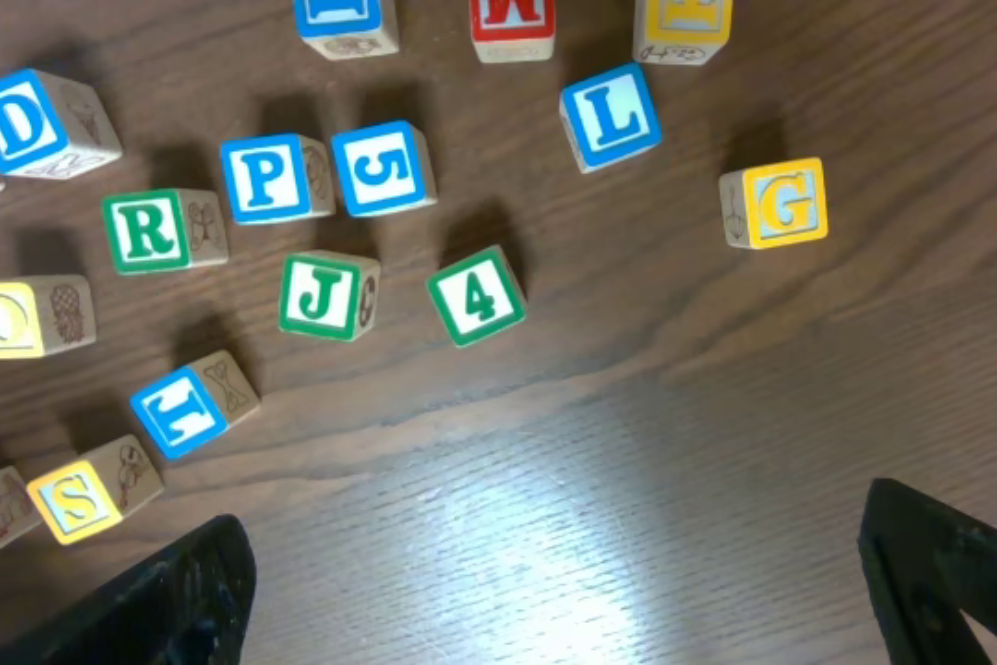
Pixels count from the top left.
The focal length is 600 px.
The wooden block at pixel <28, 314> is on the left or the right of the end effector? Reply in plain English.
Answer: In the photo, the wooden block at pixel <28, 314> is found to the left of the gripper.
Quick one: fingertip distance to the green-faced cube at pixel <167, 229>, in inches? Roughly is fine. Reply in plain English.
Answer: Measured from the fingertips, the green-faced cube at pixel <167, 229> is 8 in away.
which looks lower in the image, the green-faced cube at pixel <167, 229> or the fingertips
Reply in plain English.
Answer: In the image, the fingertips appear lower than the green-faced cube at pixel <167, 229>.
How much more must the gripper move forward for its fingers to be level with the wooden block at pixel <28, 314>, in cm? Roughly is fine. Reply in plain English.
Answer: The fingertips would draw level with the wooden block at pixel <28, 314> after a forward move of 14 cm.
